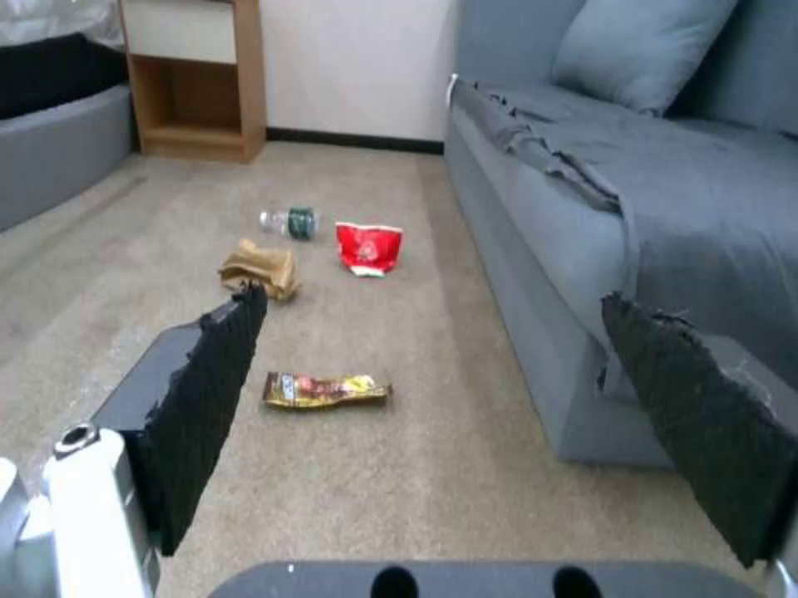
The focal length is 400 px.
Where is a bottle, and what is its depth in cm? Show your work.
Position in the image: (298, 223)
Endpoints: (260, 223), (317, 223)
Size in pixels = 317 - 260 = 57 px
True size: about 16.6 cm
Distance from the camera = focal length * true size / size in pixels = 400 * 16.6 / 57 = 116.5 cm
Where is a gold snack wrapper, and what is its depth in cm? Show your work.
Position in the image: (289, 391)
Endpoints: (264, 389), (390, 394)
Size in pixels = sqrt((390 - 264)^2 + (394 - 389)^2) = 126 px
True size: about 20.7 cm
Distance from the camera = focal length * true size / size in pixels = 400 * 20.7 / 126 = 65.7 cm
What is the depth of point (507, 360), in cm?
80.6
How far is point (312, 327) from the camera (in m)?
0.826
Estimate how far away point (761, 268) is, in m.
0.455
